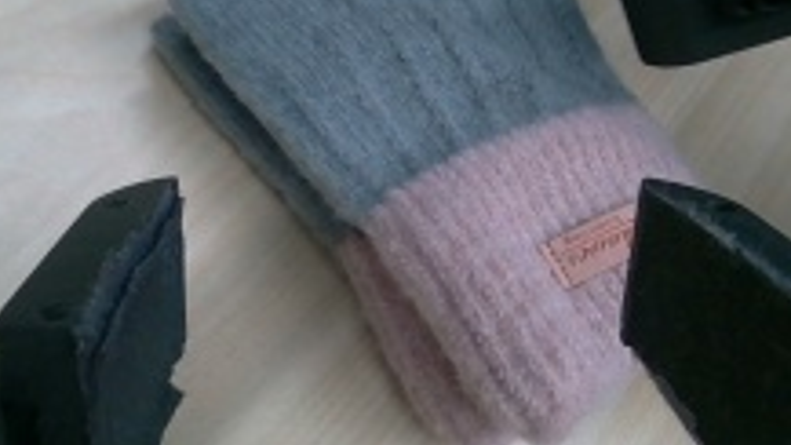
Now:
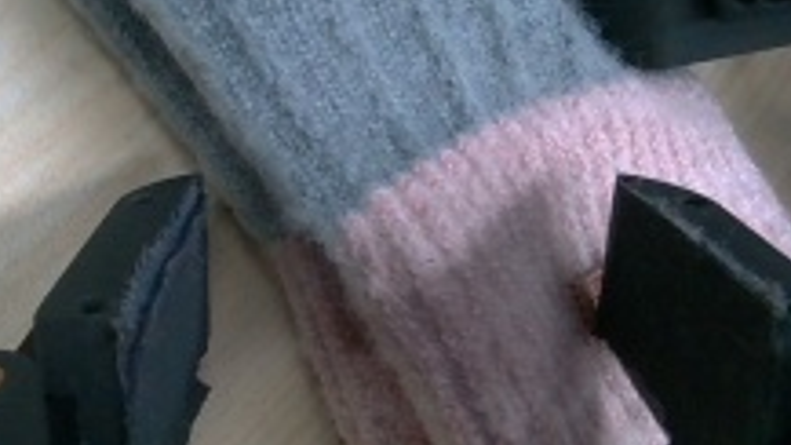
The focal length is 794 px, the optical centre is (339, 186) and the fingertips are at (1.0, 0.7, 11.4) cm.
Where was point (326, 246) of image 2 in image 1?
[364, 230]
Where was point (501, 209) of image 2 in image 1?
[479, 197]
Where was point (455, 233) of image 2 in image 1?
[443, 211]
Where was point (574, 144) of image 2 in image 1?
[535, 155]
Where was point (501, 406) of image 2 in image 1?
[479, 314]
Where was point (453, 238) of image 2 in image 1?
[442, 214]
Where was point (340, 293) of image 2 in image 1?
[377, 260]
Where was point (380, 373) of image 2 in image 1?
[406, 307]
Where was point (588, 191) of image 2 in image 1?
[551, 184]
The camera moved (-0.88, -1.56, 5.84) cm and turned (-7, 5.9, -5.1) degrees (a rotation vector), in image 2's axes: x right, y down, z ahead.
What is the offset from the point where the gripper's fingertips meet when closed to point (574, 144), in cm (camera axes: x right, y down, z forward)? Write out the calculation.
Match in image 1: (535, 155)
Lens distortion: small
With the camera's turn undone = (535, 155) rotated by (7, -5.9, 5.1) degrees = (458, 72)
Shift in x = 458 - 574 = -116 px
Pixels from centre = 458 - 339 = 119 px
Depth = (focal length * move right - pixels from centre * move ahead) / shift = (794 * (-0.88) - 119 * 5.84) / (-116) = (-698.72 - 694.96) / (-116) = -1393.68 / (-116) = 12.0 cm
Right of the camera = (x - centre x) * depth / focal length = (574 - 339) * 12.0 / 794 = 3.6 cm
Down from the camera = (y - centre y) * depth / focal length = (144 - 186) * 12.0 / 794 = -0.6 cm
From the fingertips = (right, down, depth) - fingertips = (3.6, -0.6, 12.0) - (1.0, 0.7, 11.4) = (2.6, -1.3, 0.6) cm
Between the fingers? maybe
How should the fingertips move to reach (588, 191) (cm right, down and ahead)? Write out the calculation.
Match in image 1: (551, 184)
Lens distortion: small
With the camera's turn undone = (551, 184) rotated by (7, -5.9, 5.1) degrees = (470, 103)
Shift in x = 470 - 588 = -118 px
Pixels from centre = 470 - 339 = 131 px
Depth = (focal length * move right - pixels from centre * move ahead) / shift = (794 * (-0.88) - 131 * 5.84) / (-118) = (-698.72 - 765.04) / (-118) = -1463.76 / (-118) = 12.4 cm
Right of the camera = (x - centre x) * depth / focal length = (588 - 339) * 12.4 / 794 = 3.9 cm
Down from the camera = (y - centre y) * depth / focal length = (191 - 186) * 12.4 / 794 = 0.1 cm
From the fingertips = (right, down, depth) - fingertips = (3.9, 0.1, 12.4) - (1.0, 0.7, 11.4) = (2.9, -0.6, 1.0) cm
Between the fingers? maybe
